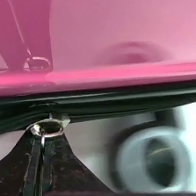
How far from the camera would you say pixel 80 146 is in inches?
9.60

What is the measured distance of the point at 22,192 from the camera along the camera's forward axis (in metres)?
0.086

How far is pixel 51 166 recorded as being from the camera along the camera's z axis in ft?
0.328

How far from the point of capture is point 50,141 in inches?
4.94

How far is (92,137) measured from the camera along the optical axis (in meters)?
0.247

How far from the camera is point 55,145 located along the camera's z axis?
118 millimetres

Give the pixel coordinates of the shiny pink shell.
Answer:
[58,13]

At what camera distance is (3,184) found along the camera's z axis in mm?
85

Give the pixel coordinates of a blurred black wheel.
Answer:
(155, 158)

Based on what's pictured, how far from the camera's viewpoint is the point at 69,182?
0.290 feet
